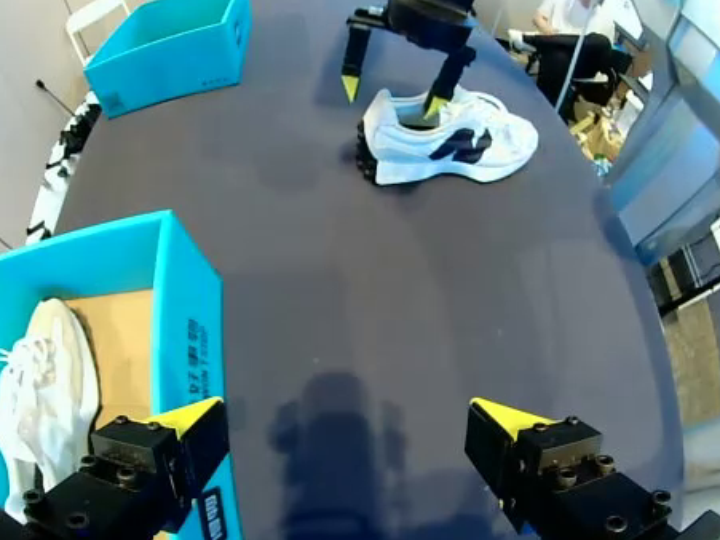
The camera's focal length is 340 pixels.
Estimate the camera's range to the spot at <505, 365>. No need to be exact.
Maybe 35 centimetres.

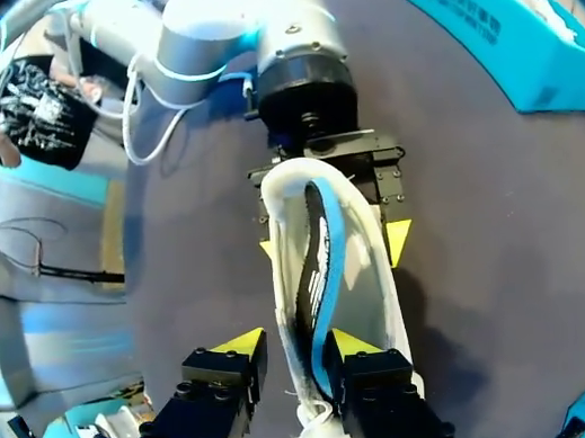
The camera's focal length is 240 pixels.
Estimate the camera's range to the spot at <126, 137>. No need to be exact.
Maybe 24 centimetres.

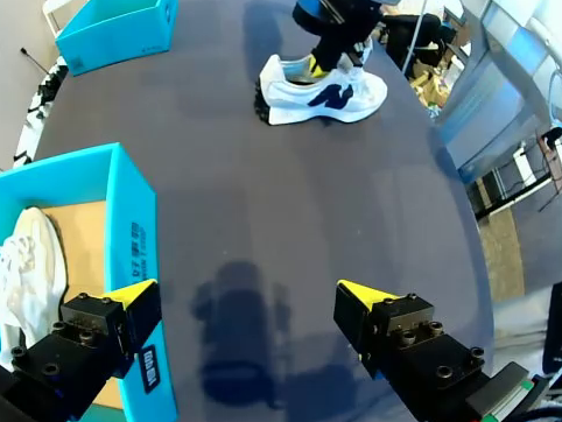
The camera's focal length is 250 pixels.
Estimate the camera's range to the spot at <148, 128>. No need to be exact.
Maybe 40 centimetres.

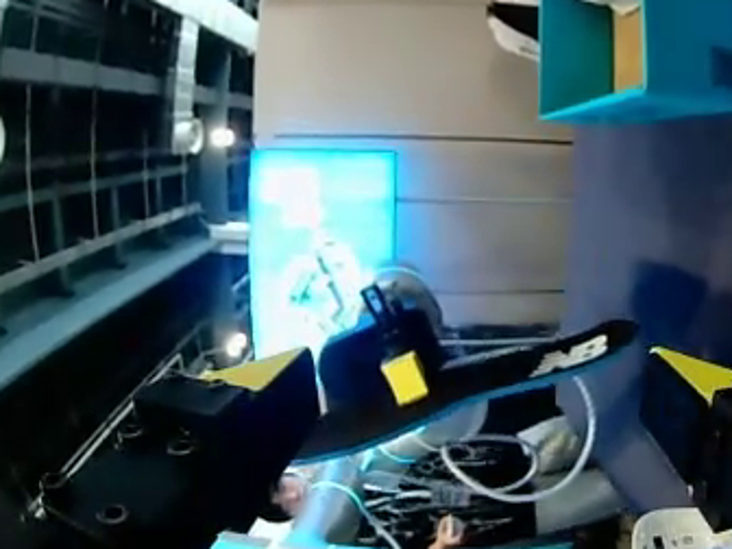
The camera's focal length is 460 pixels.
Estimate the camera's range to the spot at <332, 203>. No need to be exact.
Maybe 195 centimetres.

